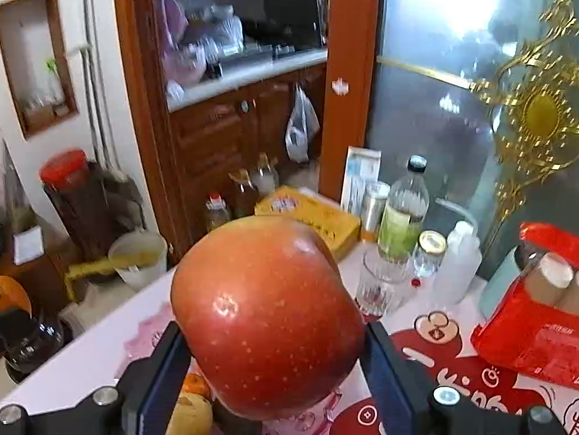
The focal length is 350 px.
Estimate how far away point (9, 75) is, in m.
0.97
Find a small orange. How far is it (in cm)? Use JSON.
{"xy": [196, 384], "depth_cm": 40.0}
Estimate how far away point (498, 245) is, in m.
0.55
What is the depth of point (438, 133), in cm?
54.7
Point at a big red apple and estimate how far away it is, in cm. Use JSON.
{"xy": [272, 325], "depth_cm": 9.1}
